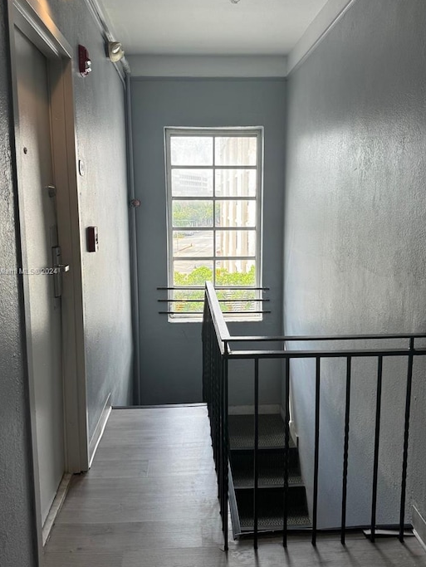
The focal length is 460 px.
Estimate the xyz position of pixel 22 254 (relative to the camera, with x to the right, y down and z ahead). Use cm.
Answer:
(-58, -9, 141)

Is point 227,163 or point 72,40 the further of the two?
point 227,163

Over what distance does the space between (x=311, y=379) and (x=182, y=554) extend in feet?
6.56

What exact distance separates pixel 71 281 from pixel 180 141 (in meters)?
2.61

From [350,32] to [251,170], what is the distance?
6.66 ft

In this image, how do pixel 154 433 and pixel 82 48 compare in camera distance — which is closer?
pixel 82 48

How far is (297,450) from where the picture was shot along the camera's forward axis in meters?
4.14

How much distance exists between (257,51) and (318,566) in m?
3.88

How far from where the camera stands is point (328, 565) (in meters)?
1.68

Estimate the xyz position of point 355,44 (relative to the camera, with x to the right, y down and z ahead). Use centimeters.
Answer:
(77, -131, 246)

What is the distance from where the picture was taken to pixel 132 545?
1.82 m

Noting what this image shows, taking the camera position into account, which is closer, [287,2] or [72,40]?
[72,40]

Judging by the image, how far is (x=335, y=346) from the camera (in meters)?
2.83

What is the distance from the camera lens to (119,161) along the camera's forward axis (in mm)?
3795

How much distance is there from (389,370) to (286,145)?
9.23ft

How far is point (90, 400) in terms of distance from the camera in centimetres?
248

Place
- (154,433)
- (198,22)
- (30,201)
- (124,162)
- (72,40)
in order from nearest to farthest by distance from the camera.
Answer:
1. (30,201)
2. (72,40)
3. (154,433)
4. (198,22)
5. (124,162)

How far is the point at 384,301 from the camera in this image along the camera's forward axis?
84.5 inches

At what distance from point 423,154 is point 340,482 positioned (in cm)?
200

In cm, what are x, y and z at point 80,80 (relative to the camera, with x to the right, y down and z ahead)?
(-67, -103, 231)

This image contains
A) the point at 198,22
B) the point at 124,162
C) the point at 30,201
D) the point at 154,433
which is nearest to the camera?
the point at 30,201

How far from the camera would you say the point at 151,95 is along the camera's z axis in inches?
166

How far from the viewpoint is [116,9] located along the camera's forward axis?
301 centimetres
